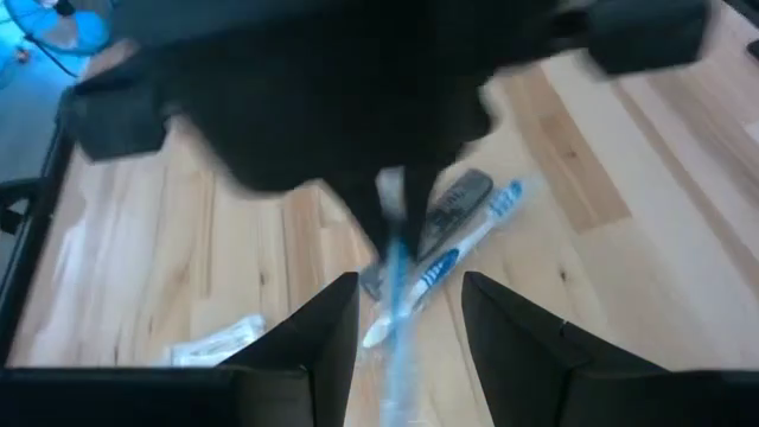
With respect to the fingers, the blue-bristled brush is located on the right.
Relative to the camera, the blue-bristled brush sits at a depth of 0.27 m.
